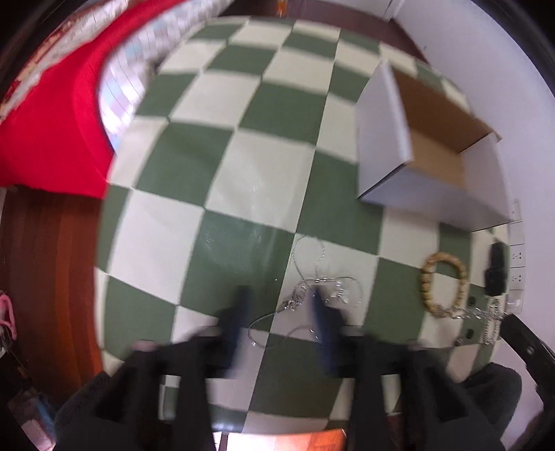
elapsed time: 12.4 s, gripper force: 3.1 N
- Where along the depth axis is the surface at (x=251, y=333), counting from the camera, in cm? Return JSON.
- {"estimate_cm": 14.7}
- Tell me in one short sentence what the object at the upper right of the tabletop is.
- It is an open white box with a brown interior.
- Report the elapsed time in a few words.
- 12.4 s
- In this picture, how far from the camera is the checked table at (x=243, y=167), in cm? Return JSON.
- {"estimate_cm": 16.6}
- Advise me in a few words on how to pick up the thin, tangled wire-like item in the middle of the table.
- Pinch it gently; avoid snagging loops.
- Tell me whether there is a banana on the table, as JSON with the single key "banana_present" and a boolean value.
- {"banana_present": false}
